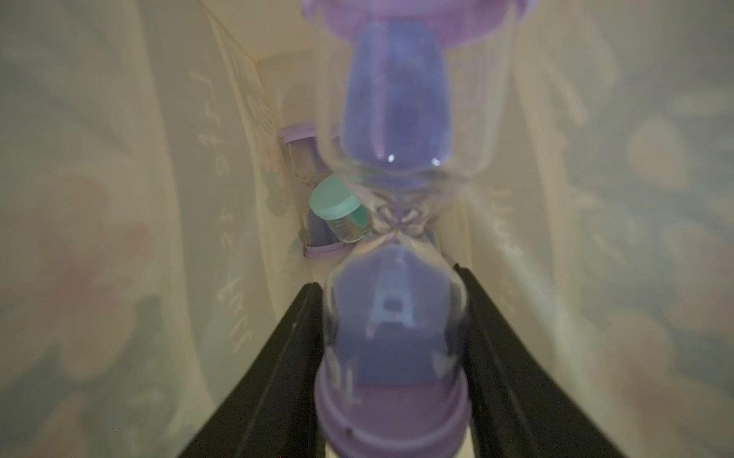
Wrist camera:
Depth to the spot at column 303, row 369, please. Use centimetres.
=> The depth is 7.1 cm.
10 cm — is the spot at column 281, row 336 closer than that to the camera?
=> Yes.
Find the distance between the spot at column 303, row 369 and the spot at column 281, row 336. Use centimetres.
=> Close to 1.1 cm.
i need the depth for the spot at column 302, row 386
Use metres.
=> 0.072 m.
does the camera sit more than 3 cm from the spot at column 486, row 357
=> Yes.
